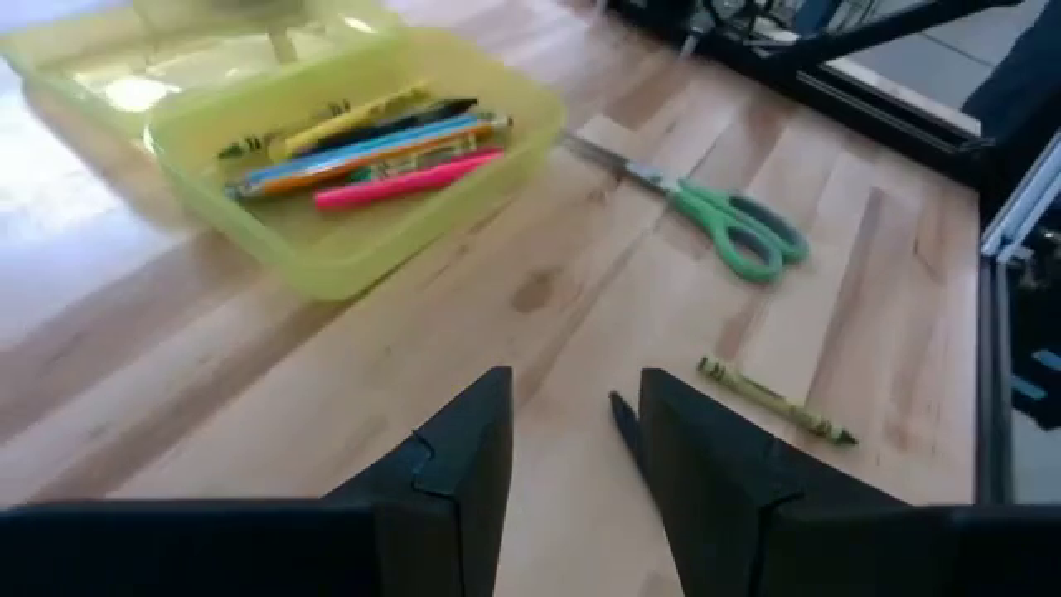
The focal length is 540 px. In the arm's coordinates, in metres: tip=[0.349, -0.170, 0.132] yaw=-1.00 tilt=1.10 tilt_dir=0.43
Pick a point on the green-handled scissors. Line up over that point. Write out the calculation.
Green-handled scissors: pixel (741, 224)
Spot straight below the gripper: (466, 576)
Error right in the image ≈ 0.169 m
Error up in the image ≈ 0.232 m
Image right, in the arm's axes = (cos(yaw), sin(yaw)) = (cos(-1.00), sin(-1.00)) = (0.540, -0.841)
Image up, in the arm's axes = (-sin(yaw), cos(yaw)) = (0.841, 0.540)
Move = error right * image right + error up * image up = 0.169 * (0.540, -0.841) + 0.232 * (0.841, 0.540) = (0.286, -0.017) m
Target = tip + move = (0.349, -0.170) + (0.286, -0.017) = (0.635, -0.187) m
Distance to move = sqrt(0.286^2 + (-0.017)^2) = 0.287 m
Already lined up (within 0.02 m)? 0.287 >= 0.02, so no
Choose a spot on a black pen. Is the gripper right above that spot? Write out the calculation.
Black pen: pixel (448, 108)
Spot straight below the gripper: (466, 576)
Error right in the image ≈ -0.043 m
Error up in the image ≈ 0.299 m
Image right, in the arm's axes = (cos(yaw), sin(yaw)) = (cos(-1.00), sin(-1.00)) = (0.540, -0.841)
Image up, in the arm's axes = (-sin(yaw), cos(yaw)) = (0.841, 0.540)
Move = error right * image right + error up * image up = -0.043 * (0.540, -0.841) + 0.299 * (0.841, 0.540) = (0.228, 0.198) m
Target = tip + move = (0.349, -0.170) + (0.228, 0.198) = (0.577, 0.028) m
Distance to move = sqrt(0.228^2 + 0.198^2) = 0.302 m
Lined up (within 0.02 m)? 0.302 >= 0.02, so no
